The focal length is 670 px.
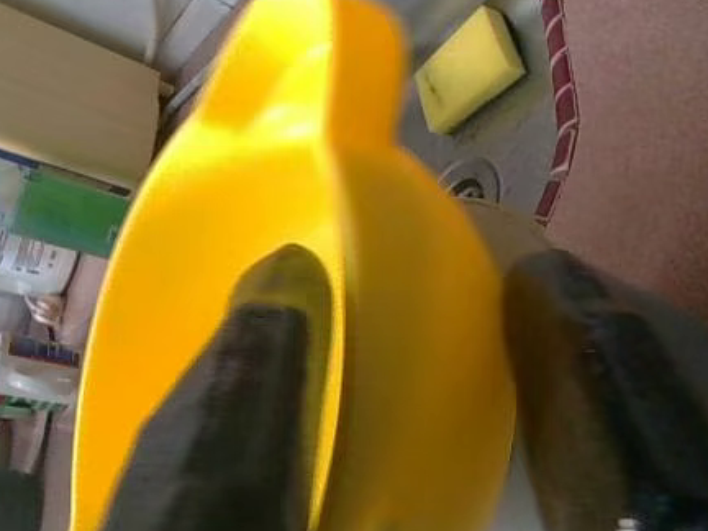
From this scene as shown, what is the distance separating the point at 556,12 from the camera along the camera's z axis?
297 millimetres

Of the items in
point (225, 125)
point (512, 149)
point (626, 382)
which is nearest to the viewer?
point (626, 382)

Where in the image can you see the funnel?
(325,351)

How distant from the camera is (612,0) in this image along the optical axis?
0.886 feet

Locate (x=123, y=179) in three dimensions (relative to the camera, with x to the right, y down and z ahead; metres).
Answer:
(-0.230, -0.087, 0.658)

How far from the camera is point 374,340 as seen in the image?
0.08 m

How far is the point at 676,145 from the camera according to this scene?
0.752ft

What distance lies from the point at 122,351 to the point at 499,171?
1.334 feet

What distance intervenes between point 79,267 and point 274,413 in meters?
0.91

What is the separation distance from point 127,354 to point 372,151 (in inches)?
4.48

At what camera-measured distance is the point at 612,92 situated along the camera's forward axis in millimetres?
258

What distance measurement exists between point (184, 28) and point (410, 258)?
69.1cm

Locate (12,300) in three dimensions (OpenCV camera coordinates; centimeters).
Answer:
(-50.9, 5.2, 98.6)

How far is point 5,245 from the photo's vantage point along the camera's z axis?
2.855ft

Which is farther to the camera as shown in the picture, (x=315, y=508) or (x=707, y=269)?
(x=707, y=269)

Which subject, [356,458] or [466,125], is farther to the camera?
[466,125]

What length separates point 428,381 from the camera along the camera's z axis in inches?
3.41

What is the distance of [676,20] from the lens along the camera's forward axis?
24.2cm
